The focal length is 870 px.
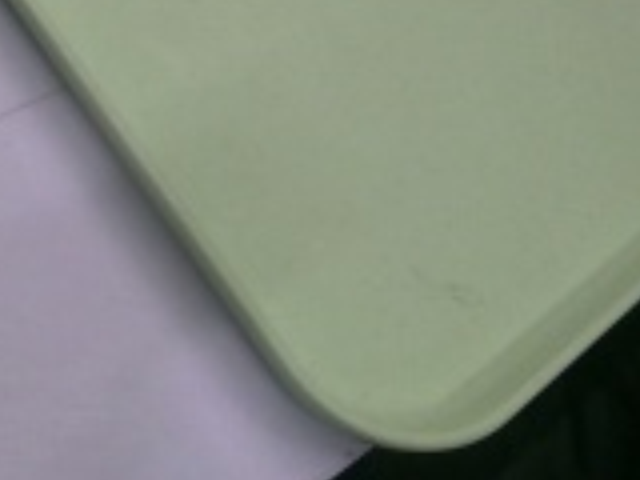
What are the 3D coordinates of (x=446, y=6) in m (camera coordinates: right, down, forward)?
(0.035, -0.066, 0.248)

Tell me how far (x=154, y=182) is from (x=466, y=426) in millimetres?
82

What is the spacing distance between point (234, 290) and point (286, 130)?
48 millimetres

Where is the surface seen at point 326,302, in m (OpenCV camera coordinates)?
(0.001, 0.013, 0.197)

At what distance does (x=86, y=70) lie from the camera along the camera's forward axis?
0.191 metres

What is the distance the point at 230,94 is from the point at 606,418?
6.06 inches

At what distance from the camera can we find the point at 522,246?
0.734ft

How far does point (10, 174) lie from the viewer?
18.5 centimetres

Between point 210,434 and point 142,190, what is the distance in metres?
0.057

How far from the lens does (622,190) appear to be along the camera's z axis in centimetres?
24.3

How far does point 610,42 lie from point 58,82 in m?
0.161

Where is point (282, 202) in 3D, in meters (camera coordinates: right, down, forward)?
(-0.009, -0.009, 0.204)

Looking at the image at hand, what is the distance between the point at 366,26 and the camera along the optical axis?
0.234 m

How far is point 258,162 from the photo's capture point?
205 mm

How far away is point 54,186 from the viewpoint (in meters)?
0.188

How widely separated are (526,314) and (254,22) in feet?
0.321

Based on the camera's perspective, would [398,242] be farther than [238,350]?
Yes

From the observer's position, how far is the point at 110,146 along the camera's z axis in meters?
0.198

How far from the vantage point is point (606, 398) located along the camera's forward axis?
28.1 cm
